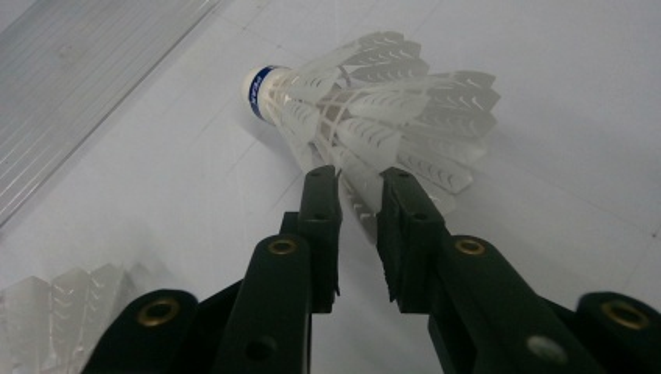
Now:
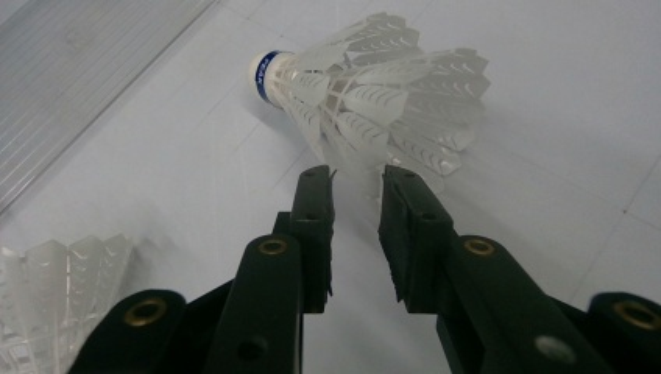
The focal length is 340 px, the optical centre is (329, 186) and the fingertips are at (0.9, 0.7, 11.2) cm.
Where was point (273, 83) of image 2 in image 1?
[267, 101]
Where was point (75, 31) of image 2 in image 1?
[68, 45]
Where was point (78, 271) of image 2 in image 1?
[62, 307]
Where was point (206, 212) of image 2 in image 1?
[201, 235]
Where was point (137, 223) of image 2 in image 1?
[130, 247]
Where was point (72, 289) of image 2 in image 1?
[55, 327]
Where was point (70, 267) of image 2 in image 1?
[54, 302]
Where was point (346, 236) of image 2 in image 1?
[350, 261]
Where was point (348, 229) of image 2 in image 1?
[351, 257]
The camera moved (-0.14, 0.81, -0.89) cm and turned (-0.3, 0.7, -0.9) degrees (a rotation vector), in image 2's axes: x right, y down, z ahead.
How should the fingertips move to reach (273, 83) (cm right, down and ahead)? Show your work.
Match in image 1: (267, 101)
Lens distortion: small
Without the rotation = (267, 101) rotated by (0.3, -0.7, 0.9) degrees = (264, 98)
Disparity in y = 98 - 83 = 15 px
Pixels from centre = 98 - 186 = -88 px
Depth = (focal length * move down - pixels from centre * move ahead) / disparity = (340 * 0.81 - (-88) * (-0.89)) / 15 = (275.4 - 78.32) / 15 = 197.08 / 15 = 13.1 cm
Right of the camera = (x - centre x) * depth / focal length = (273 - 329) * 13.1 / 340 = -2.2 cm
Down from the camera = (y - centre y) * depth / focal length = (83 - 186) * 13.1 / 340 = -4.0 cm
Offset = (right, down, depth) - fingertips = (-2.2, -4.0, 13.1) - (0.9, 0.7, 11.2) = (-3.1, -4.7, 1.9) cm
Would closing now pinch that exact spot? no
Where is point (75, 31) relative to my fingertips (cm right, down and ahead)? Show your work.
Match in image 1: (68, 45)
Lens distortion: small
Without the rotation = (68, 45) rotated by (0.3, -0.7, 0.9) degrees = (63, 37)
Disparity in x = 63 - 75 = -12 px
Pixels from centre = 63 - 329 = -266 px
Depth = (focal length * move right - pixels from centre * move ahead) / disparity = (340 * (-0.14) - (-266) * (-0.89)) / (-12) = (-47.6 - 236.74) / (-12) = -284.34 / (-12) = 23.7 cm
Right of the camera: about -17.9 cm
Down from the camera: about -11.0 cm
Offset = (right, down, depth) - fingertips = (-17.9, -11.0, 23.7) - (0.9, 0.7, 11.2) = (-18.8, -11.7, 12.5) cm
Would closing now pinch that exact spot? no
